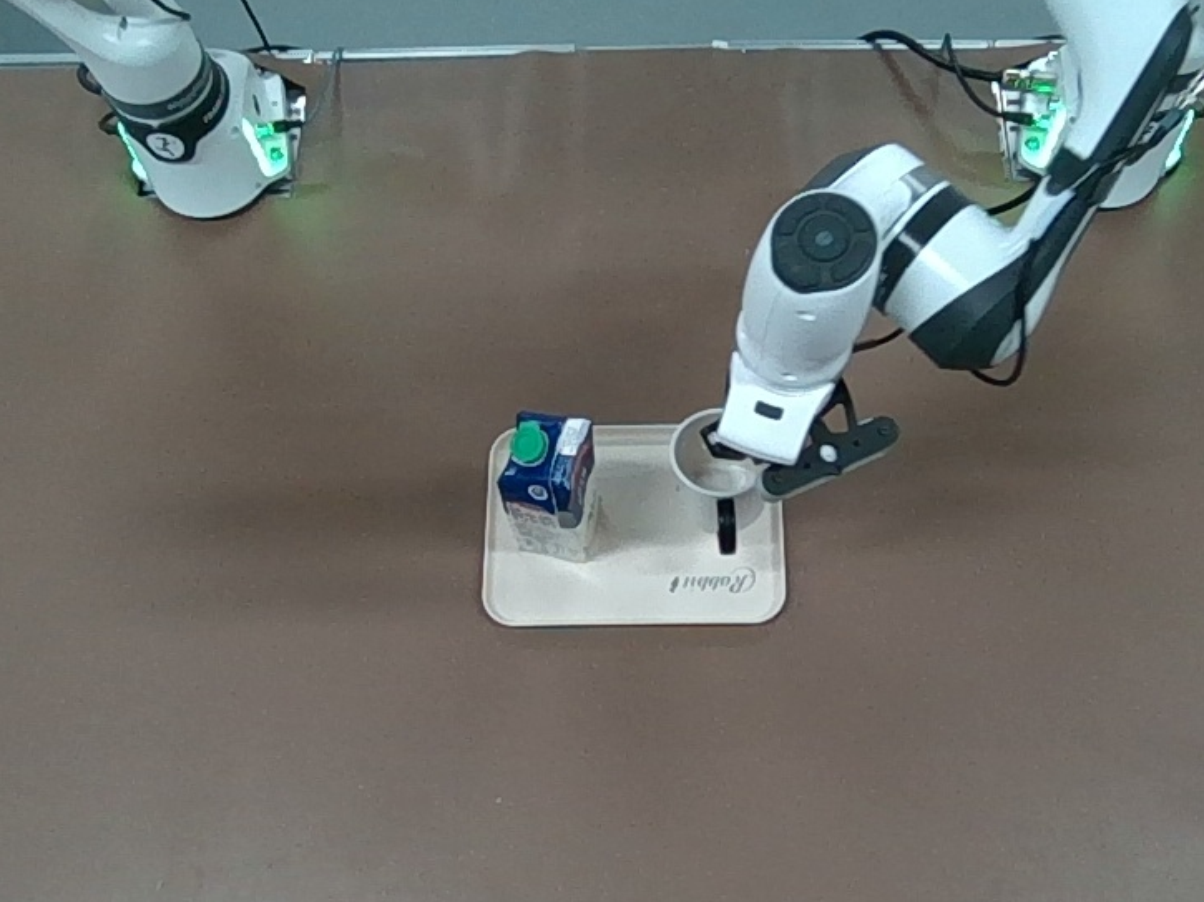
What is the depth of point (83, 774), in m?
1.06
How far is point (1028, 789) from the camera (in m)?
1.04
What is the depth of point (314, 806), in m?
1.05
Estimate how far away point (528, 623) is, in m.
1.10
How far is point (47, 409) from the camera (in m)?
1.20
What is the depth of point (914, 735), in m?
1.06
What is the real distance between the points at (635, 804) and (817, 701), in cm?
20.3
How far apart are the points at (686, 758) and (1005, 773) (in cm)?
30.4
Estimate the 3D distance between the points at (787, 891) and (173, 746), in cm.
60.8
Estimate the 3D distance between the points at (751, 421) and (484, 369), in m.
0.48
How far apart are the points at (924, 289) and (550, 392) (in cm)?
54.1
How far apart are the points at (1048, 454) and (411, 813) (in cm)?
74.9
